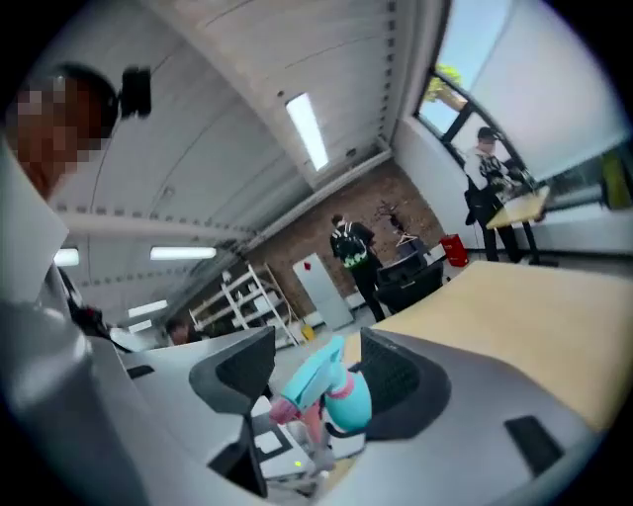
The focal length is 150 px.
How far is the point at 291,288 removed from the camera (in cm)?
344.0

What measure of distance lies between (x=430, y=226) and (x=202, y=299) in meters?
6.588

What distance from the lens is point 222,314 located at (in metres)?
3.216

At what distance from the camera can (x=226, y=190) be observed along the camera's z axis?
6.174 ft

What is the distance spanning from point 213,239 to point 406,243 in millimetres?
3902

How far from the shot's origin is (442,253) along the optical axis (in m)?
2.647

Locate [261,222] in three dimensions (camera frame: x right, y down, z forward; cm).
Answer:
(-127.9, -79.7, 340.0)

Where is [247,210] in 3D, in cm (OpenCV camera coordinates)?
(-130.0, -87.3, 266.9)

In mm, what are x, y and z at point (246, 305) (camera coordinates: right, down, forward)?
(-1785, 1293, 3595)

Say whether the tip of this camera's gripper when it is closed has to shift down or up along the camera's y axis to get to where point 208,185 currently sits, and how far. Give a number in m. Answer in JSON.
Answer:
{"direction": "up", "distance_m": 0.973}

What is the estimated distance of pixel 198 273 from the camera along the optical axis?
3234 mm

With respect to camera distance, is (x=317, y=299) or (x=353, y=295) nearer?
(x=317, y=299)

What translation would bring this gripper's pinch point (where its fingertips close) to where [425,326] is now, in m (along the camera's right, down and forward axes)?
(0.519, 0.273, 0.456)

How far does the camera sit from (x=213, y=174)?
149.2cm

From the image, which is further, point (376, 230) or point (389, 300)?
point (376, 230)

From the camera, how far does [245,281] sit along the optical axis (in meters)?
3.211

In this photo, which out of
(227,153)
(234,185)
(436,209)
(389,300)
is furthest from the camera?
(436,209)

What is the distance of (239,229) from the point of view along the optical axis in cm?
309.4

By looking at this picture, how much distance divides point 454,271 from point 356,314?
200.1 centimetres

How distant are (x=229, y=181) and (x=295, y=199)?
5.530ft

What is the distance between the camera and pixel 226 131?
1.119m

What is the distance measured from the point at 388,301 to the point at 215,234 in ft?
9.330

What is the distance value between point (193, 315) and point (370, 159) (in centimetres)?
595.2

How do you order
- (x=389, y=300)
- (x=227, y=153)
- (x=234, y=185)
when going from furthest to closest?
(x=234, y=185) → (x=227, y=153) → (x=389, y=300)

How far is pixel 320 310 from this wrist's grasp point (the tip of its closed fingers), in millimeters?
2735

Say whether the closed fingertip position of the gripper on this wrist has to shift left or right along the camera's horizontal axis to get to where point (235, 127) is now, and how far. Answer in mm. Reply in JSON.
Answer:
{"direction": "left", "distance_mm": 801}
